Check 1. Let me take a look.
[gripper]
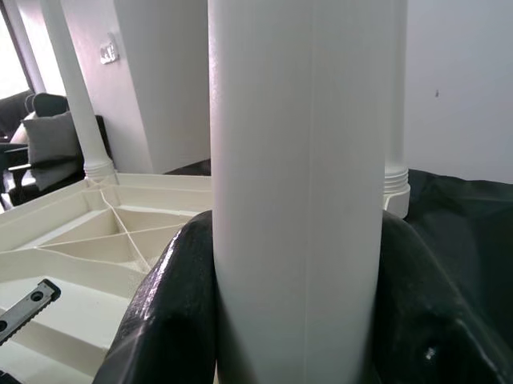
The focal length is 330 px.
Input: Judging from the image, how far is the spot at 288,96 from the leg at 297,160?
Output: 1 cm
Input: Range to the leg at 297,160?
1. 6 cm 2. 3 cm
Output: 1
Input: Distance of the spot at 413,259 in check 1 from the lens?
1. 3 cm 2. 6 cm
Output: 2
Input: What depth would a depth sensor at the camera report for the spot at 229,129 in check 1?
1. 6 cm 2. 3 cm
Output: 1
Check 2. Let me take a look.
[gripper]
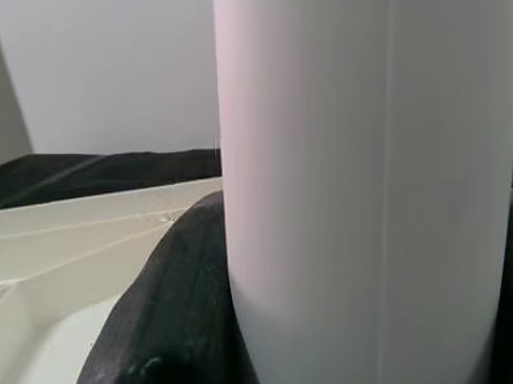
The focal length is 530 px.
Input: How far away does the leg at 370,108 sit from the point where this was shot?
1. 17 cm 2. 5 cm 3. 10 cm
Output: 2
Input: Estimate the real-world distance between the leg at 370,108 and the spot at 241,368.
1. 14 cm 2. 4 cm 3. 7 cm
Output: 2
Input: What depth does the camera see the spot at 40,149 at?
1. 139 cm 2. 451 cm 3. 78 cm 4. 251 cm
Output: 3
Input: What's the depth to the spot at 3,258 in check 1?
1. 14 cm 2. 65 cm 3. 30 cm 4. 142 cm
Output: 3
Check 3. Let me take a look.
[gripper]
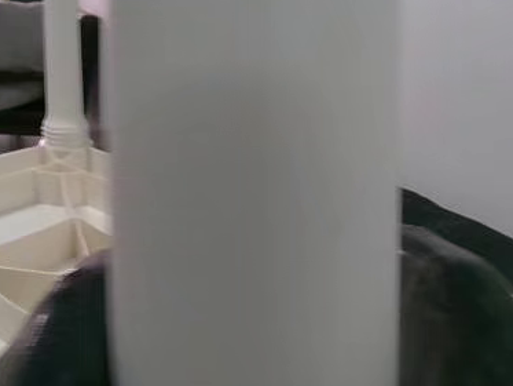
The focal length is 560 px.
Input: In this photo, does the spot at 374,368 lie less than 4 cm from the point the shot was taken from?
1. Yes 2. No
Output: 2
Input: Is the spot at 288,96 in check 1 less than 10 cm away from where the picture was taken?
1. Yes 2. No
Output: 1
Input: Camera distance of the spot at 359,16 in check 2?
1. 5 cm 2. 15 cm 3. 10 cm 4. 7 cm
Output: 1
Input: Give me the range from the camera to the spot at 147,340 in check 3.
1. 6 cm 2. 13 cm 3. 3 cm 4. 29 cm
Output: 1
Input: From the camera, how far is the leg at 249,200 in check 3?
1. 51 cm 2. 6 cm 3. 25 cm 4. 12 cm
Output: 2
